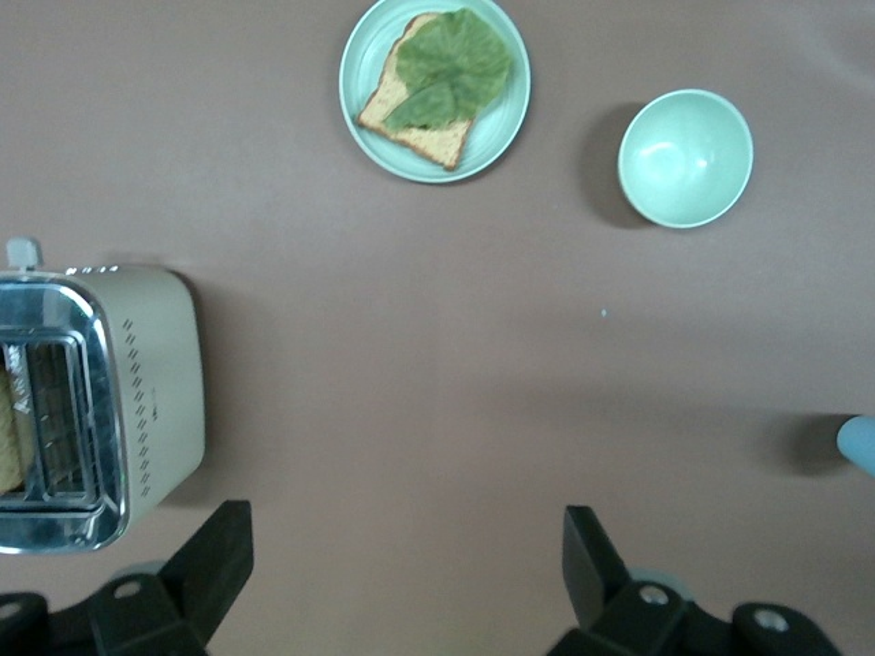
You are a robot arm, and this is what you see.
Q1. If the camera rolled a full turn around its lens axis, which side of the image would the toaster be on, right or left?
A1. Left

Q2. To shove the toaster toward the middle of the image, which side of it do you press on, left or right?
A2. Left

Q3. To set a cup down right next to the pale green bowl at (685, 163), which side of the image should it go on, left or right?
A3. Right

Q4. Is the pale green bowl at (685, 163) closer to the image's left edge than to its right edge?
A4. No

